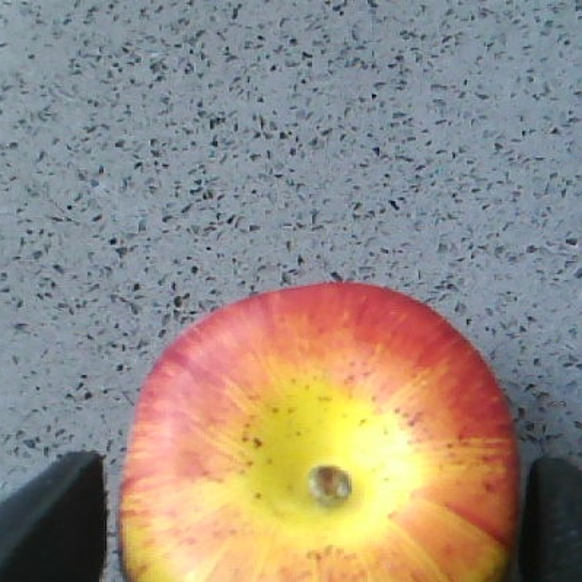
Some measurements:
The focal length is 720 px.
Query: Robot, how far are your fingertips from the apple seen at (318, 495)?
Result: 1.9 centimetres.
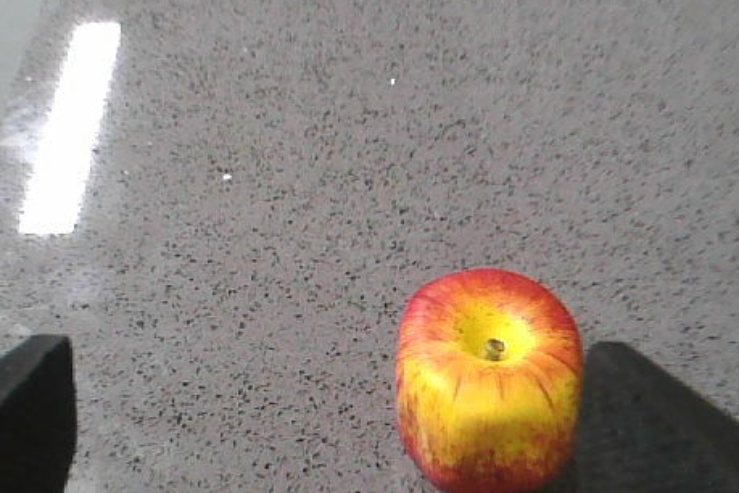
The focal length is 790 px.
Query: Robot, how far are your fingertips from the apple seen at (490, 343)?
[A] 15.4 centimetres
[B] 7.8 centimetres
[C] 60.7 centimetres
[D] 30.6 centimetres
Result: [A] 15.4 centimetres
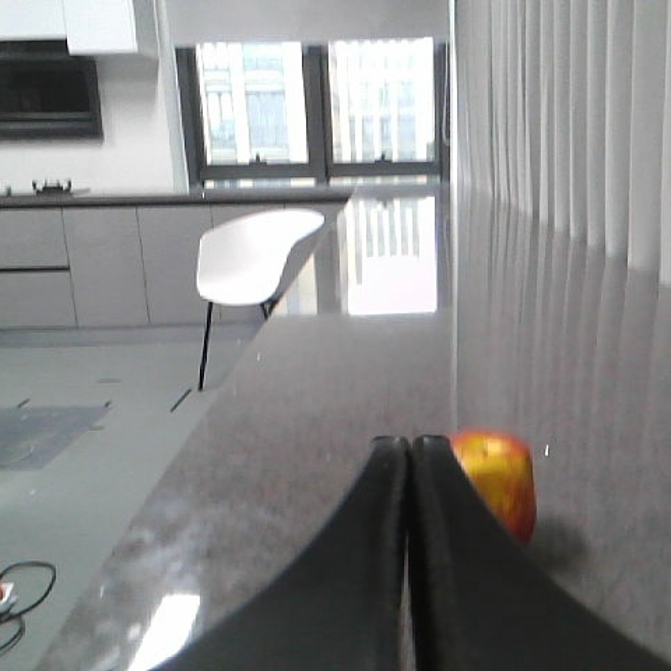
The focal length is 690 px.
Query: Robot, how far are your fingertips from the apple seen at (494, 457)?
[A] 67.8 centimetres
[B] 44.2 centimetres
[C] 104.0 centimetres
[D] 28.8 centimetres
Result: [D] 28.8 centimetres
